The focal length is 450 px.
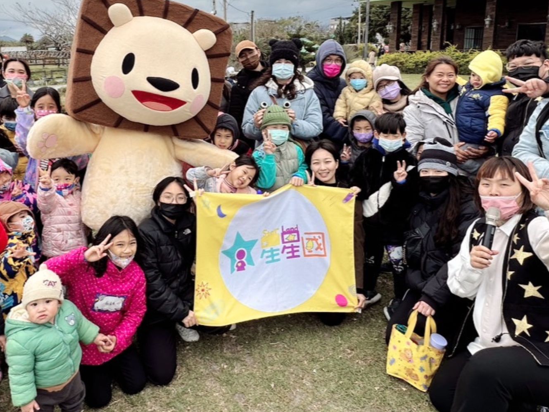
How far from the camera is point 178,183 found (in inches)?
131

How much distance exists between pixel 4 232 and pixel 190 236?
1.40 metres

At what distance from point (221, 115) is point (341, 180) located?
4.32 ft

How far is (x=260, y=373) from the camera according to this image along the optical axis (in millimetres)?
3472

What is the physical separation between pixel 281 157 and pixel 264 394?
75.9 inches

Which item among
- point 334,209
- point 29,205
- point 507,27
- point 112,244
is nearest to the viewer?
point 112,244

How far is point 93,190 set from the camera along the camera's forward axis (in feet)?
10.7

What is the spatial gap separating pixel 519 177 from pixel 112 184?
2.59m

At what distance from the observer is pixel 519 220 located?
9.22ft

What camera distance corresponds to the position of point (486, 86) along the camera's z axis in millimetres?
4293

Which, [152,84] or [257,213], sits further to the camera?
[257,213]

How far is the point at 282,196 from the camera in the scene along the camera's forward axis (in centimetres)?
389

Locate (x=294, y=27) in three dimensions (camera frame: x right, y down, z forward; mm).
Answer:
(1670, -16821, 42182)

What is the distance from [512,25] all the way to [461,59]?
4182 millimetres

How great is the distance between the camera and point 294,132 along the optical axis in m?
4.37

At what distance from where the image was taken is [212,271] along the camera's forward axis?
3690 millimetres

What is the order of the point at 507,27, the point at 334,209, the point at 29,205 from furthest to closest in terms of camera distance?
1. the point at 507,27
2. the point at 334,209
3. the point at 29,205

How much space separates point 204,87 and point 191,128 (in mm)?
383

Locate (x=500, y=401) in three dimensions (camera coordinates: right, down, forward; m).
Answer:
(1.14, 1.00, 2.62)

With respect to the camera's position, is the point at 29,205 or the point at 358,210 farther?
the point at 358,210

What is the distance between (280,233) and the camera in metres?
3.93

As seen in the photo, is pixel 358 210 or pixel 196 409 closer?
pixel 196 409

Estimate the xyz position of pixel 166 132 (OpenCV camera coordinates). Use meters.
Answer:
(-0.87, -0.59, 3.48)
